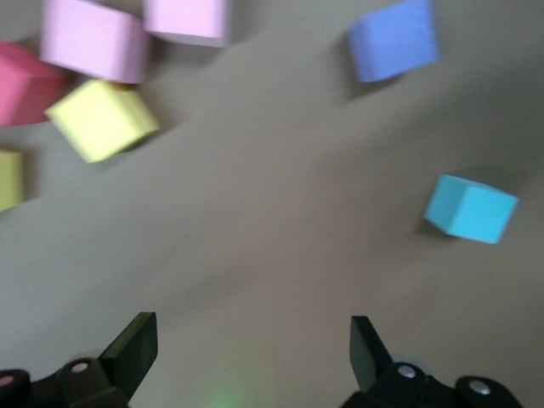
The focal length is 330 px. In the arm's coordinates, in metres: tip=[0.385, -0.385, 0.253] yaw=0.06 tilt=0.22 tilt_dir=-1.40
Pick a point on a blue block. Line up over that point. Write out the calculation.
Blue block: pixel (472, 207)
Going straight down, the gripper lands at: (260, 194)
Offset right in the image ≈ 0.236 m
Offset up in the image ≈ -0.007 m
Image right, in the arm's axes = (cos(yaw), sin(yaw)) = (cos(0.06), sin(0.06)) = (0.998, 0.060)
Image up, in the arm's axes = (-sin(yaw), cos(yaw)) = (-0.060, 0.998)
Move = offset right × image right + offset up × image up = 0.236 × (0.998, 0.060) + (-0.007) × (-0.060, 0.998) = (0.236, 0.007) m
Goal = tip + move = (0.385, -0.385) + (0.236, 0.007) = (0.621, -0.378) m
Distance to move = √(0.236² + 0.007²) = 0.236 m
Lined up already (within 0.02 m)? 0.236 ≥ 0.02, so no
